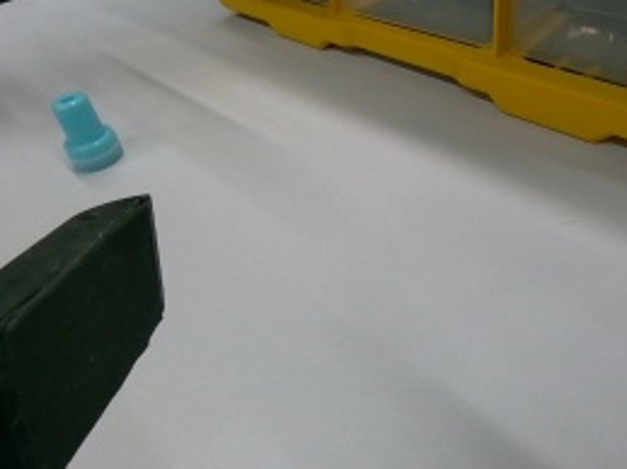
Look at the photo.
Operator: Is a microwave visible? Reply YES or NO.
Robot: NO
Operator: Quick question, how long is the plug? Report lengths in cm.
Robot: Approximately 3.9 cm
